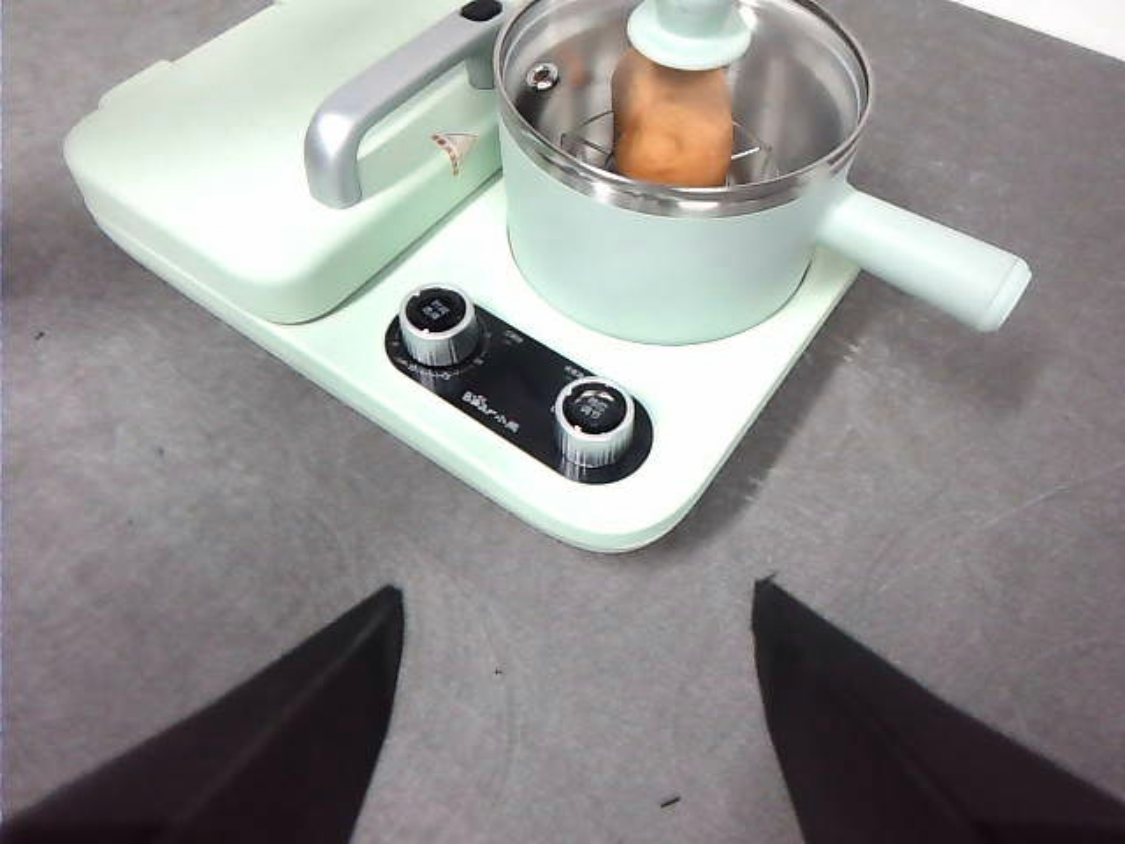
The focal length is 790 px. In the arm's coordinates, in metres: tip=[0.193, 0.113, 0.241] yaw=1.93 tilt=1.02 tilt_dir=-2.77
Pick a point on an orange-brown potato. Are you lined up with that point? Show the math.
Orange-brown potato: pixel (674, 116)
Spot straight below the gripper: below the picture
Gap right in the picture ≈ 0.037 m
Gap up in the picture ≈ 0.249 m
Picture right, in the arm's axes = (cos(yaw), sin(yaw)) = (cos(1.93), sin(1.93)) = (-0.352, 0.936)
Picture up, in the arm's axes = (-sin(yaw), cos(yaw)) = (-0.936, -0.352)
Move = gap right * picture right + gap up * picture up = 0.037 * (-0.352, 0.936) + 0.249 * (-0.936, -0.352) = (-0.246, -0.053) m
Target = tip + move = (0.193, 0.113) + (-0.246, -0.053) = (-0.053, 0.060) m
Distance to move = sqrt((-0.246)^2 + (-0.053)^2) = 0.252 m
Lined up (within 0.02 m)? 0.252 >= 0.02, so no
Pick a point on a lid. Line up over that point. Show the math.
Lid: pixel (791, 72)
Spot straight below the gripper: below the picture
Gap right in the picture ≈ 0.094 m
Gap up in the picture ≈ 0.295 m
Picture right, in the arm's axes = (cos(yaw), sin(yaw)) = (cos(1.93), sin(1.93)) = (-0.352, 0.936)
Picture up, in the arm's axes = (-sin(yaw), cos(yaw)) = (-0.936, -0.352)
Move = gap right * picture right + gap up * picture up = 0.094 * (-0.352, 0.936) + 0.295 * (-0.936, -0.352) = (-0.309, -0.016) m
Target = tip + move = (0.193, 0.113) + (-0.309, -0.016) = (-0.116, 0.097) m
Distance to move = sqrt((-0.309)^2 + (-0.016)^2) = 0.309 m
Already lined up (within 0.02 m)? 0.309 >= 0.02, so no
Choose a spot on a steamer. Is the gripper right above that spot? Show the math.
Steamer: pixel (651, 264)
Spot straight below the gripper: below the picture
Gap right in the picture ≈ 0.028 m
Gap up in the picture ≈ 0.196 m
Picture right, in the arm's axes = (cos(yaw), sin(yaw)) = (cos(1.93), sin(1.93)) = (-0.352, 0.936)
Picture up, in the arm's axes = (-sin(yaw), cos(yaw)) = (-0.936, -0.352)
Move = gap right * picture right + gap up * picture up = 0.028 * (-0.352, 0.936) + 0.196 * (-0.936, -0.352) = (-0.193, -0.043) m
Target = tip + move = (0.193, 0.113) + (-0.193, -0.043) = (0.000, 0.070) m
Distance to move = sqrt((-0.193)^2 + (-0.043)^2) = 0.198 m
Lined up (within 0.02 m)? 0.198 >= 0.02, so no
